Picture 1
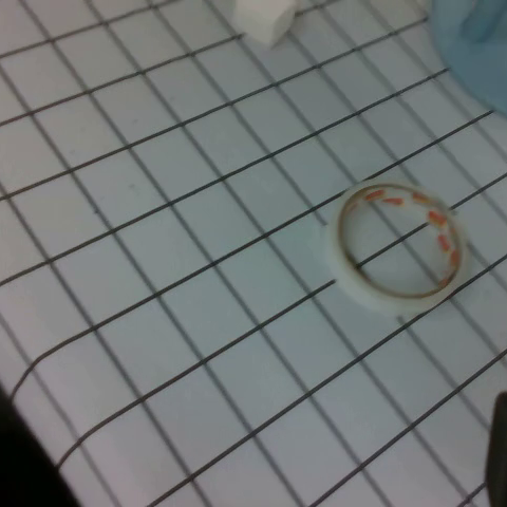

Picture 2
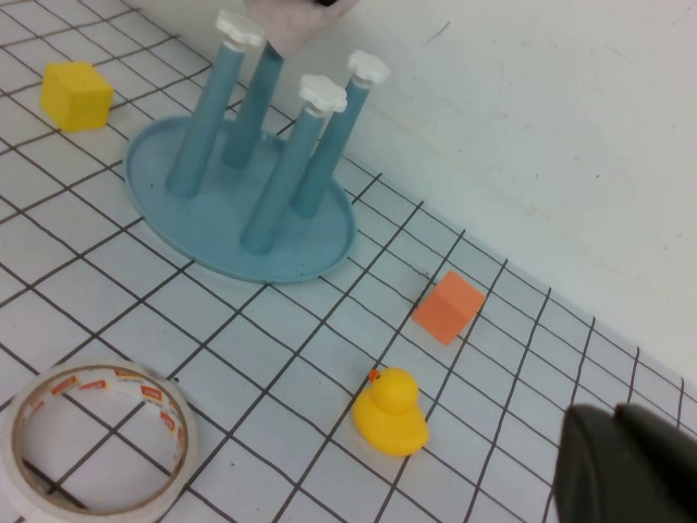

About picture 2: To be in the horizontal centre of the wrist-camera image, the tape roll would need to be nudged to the right.
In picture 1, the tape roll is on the right.
